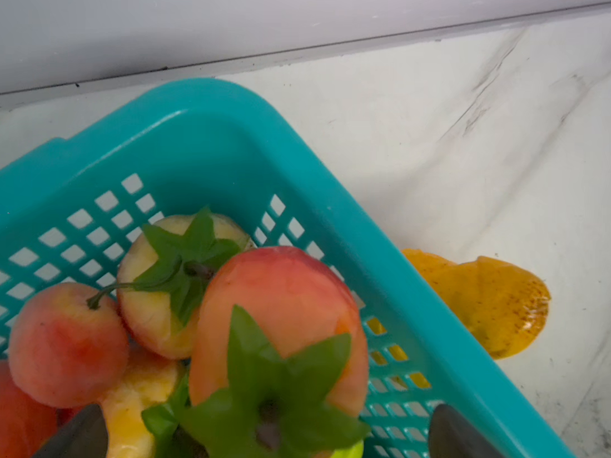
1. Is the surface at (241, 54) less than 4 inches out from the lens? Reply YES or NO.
NO.
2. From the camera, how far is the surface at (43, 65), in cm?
22.8 centimeters.
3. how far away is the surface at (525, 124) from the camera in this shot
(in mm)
280 millimeters.
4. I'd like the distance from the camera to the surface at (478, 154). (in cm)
26.6 centimeters.
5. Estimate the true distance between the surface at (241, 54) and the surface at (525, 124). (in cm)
21.0 centimeters.
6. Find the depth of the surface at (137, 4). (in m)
0.211 meters.
